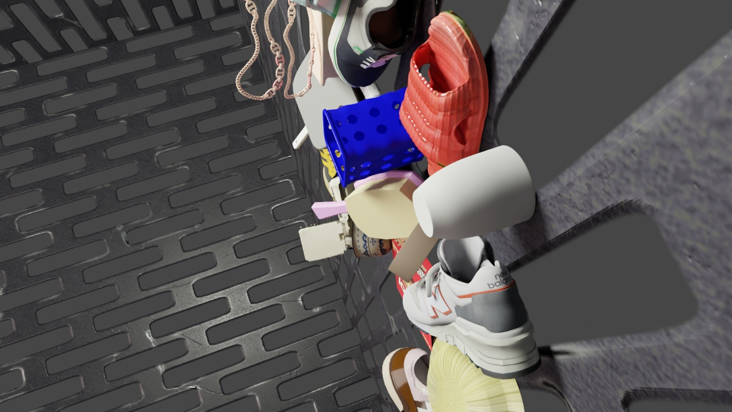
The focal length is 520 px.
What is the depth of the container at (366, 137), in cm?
67.2
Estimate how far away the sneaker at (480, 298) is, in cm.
60.2
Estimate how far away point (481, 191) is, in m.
0.45
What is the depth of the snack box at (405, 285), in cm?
87.8
